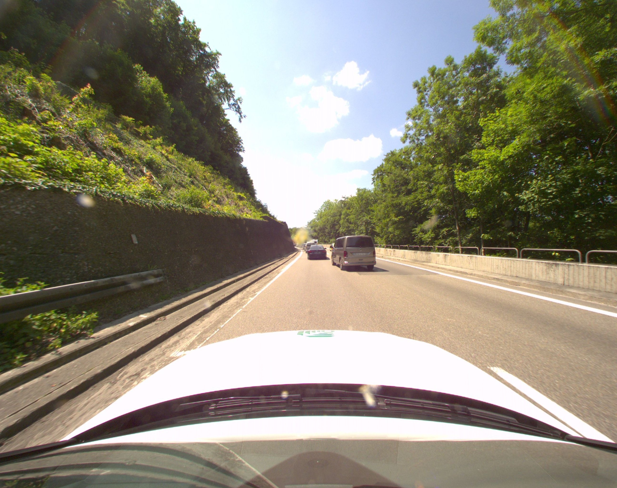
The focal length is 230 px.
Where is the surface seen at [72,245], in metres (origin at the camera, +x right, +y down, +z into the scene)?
(-4.15, 0.04, 3.98)

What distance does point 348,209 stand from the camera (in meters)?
73.8

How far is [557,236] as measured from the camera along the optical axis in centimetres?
1091

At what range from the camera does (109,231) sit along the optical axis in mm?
4686

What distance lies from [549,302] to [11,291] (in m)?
10.0

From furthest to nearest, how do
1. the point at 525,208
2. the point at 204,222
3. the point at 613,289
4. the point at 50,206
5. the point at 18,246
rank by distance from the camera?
the point at 525,208 > the point at 204,222 > the point at 613,289 > the point at 50,206 > the point at 18,246

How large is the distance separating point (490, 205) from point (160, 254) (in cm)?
1581

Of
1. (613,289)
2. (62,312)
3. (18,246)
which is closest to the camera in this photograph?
(62,312)

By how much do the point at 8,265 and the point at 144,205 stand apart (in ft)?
8.96

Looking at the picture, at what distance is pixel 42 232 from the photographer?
12.7ft

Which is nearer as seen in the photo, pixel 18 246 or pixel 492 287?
pixel 18 246

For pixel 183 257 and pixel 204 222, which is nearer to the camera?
pixel 183 257

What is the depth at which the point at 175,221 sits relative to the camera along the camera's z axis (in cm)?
717

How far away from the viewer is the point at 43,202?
401 cm

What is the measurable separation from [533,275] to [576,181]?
5.93m

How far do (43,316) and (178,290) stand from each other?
300cm

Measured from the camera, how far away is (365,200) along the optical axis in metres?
50.2

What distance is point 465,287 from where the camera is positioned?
7785 millimetres

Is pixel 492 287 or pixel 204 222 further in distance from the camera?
pixel 204 222

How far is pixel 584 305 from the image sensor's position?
5.41m

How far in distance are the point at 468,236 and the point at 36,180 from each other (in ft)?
81.2

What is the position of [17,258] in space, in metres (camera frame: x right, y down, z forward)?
(-4.66, 0.24, 3.64)

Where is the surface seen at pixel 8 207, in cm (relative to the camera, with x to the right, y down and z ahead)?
(-503, -57, 382)
